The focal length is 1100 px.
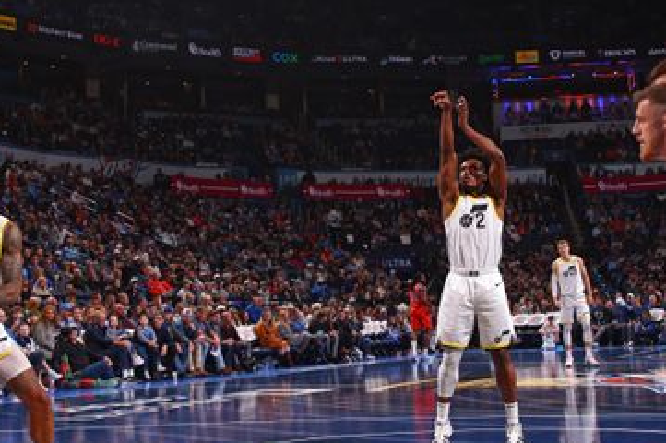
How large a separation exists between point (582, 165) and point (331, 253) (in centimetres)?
1164

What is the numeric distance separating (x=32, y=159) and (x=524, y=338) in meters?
15.8

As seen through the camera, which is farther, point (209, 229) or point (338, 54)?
point (338, 54)

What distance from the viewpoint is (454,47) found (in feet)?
140

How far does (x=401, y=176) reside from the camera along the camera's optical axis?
1639 inches

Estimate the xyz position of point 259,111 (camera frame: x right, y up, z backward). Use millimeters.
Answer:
(-2968, 4433, -43999)

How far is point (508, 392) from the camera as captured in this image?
805cm

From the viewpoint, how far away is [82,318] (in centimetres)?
1858

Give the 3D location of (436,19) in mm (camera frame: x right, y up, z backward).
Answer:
(4312, 8427, -45228)

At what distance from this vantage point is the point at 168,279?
26.9 metres

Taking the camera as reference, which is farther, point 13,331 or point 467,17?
point 467,17

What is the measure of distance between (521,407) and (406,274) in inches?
995

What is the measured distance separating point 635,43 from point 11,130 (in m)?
23.3

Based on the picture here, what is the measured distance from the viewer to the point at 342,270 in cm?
3463

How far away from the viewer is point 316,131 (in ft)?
143

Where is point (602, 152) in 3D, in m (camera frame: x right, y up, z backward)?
(10.33, 2.66, -41.90)

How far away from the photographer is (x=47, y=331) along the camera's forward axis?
16587mm

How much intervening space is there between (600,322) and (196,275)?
10.4 meters

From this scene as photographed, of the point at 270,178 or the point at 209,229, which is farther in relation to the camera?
the point at 270,178

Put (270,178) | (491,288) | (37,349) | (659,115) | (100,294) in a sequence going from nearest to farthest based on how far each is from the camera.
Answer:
(659,115) < (491,288) < (37,349) < (100,294) < (270,178)

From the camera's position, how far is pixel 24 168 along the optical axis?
31.3 metres

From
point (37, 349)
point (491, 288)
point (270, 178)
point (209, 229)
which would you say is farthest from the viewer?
point (270, 178)

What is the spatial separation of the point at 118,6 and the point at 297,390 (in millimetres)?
27513
